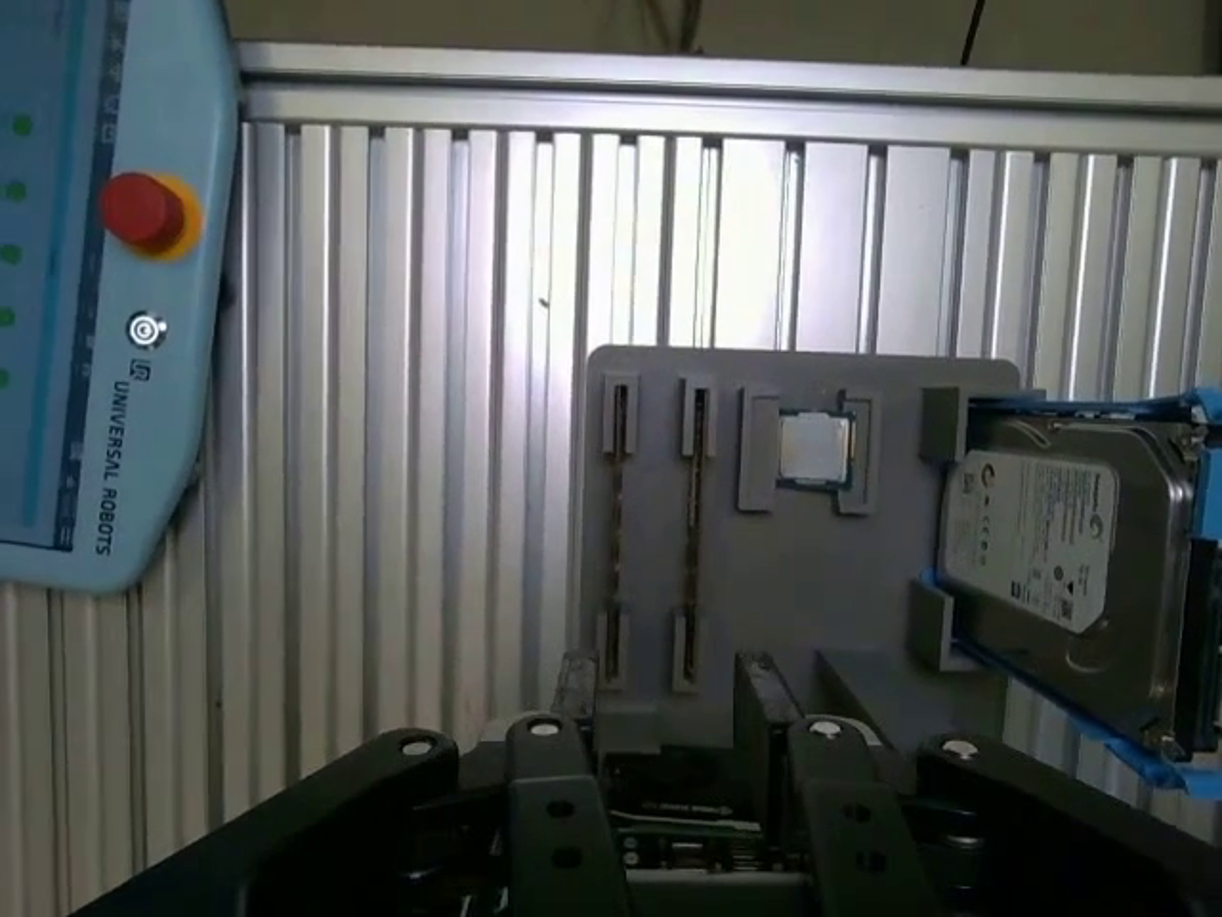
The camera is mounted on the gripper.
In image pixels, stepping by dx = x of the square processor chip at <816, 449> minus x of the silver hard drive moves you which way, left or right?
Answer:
left
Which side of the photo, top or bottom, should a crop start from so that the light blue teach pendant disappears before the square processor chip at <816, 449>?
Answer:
top
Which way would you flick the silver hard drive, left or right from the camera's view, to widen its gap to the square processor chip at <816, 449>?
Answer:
right
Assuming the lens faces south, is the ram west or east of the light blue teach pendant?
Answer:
west
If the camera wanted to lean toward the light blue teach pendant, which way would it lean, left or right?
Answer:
left
